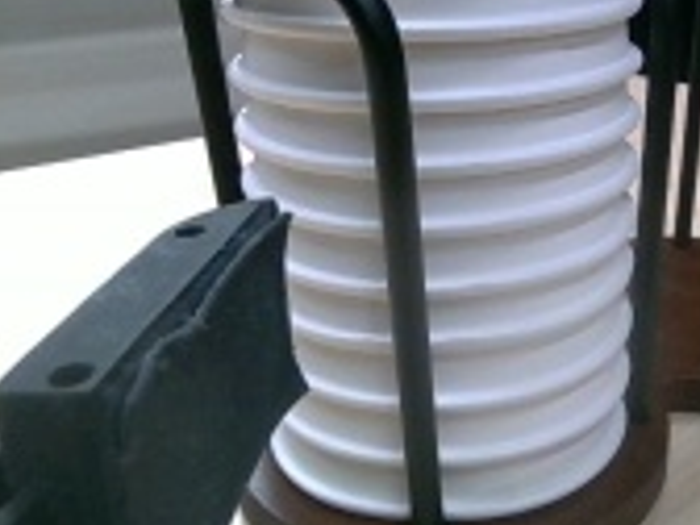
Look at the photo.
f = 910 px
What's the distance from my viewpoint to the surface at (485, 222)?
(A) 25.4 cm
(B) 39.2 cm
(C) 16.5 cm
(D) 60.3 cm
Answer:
C
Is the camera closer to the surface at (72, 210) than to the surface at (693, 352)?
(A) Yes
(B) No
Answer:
B
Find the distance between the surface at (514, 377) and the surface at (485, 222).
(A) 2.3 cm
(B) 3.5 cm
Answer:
B
